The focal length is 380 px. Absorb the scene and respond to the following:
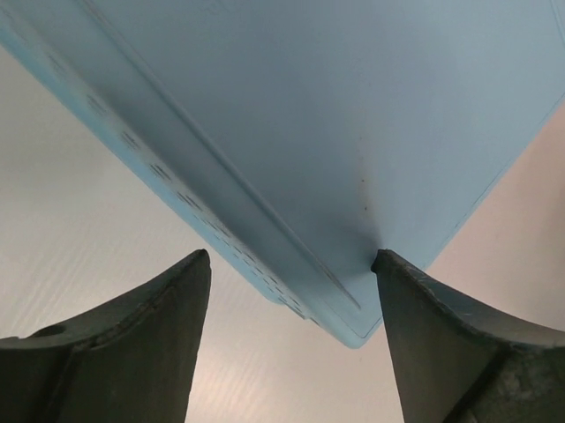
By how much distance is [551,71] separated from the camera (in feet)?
0.582

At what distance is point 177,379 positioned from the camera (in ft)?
0.352

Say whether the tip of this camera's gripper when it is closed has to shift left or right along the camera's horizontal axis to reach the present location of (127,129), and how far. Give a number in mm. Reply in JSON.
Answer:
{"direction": "left", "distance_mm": 45}

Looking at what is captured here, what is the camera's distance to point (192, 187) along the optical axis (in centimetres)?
11.1

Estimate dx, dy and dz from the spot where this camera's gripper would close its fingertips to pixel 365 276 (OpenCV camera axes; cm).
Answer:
(2.8, 0.7, -0.5)

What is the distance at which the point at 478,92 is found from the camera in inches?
6.18

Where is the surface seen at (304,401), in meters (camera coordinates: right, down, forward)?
(0.014, 0.126, 0.250)

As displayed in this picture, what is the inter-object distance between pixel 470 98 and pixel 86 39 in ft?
0.465

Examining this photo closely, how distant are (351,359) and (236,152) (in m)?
0.200

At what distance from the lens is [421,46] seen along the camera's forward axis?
0.459ft

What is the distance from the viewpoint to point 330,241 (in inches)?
5.31

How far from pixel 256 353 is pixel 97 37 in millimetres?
189

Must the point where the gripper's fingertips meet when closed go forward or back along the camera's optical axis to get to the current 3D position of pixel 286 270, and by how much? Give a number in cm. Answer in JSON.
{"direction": "back", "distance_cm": 2.0}

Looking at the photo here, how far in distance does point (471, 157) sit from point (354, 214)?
0.218 ft

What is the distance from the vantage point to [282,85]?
0.118 meters

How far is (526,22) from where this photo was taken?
164 millimetres

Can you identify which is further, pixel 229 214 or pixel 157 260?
pixel 157 260

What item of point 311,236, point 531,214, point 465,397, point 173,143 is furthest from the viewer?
point 531,214

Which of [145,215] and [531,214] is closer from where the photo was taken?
[145,215]

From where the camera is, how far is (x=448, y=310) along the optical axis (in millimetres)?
84

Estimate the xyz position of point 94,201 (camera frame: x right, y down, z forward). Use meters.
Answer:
(-0.088, -0.005, 0.180)

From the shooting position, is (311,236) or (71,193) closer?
(311,236)

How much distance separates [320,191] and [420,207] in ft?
0.162

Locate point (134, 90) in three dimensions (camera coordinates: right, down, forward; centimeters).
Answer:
(-3.9, -3.2, 10.0)

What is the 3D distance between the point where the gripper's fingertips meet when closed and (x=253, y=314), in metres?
0.088

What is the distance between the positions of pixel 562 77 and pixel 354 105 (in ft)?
0.422

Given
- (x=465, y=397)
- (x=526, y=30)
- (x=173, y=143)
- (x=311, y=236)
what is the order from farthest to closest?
(x=526, y=30) > (x=311, y=236) > (x=173, y=143) > (x=465, y=397)
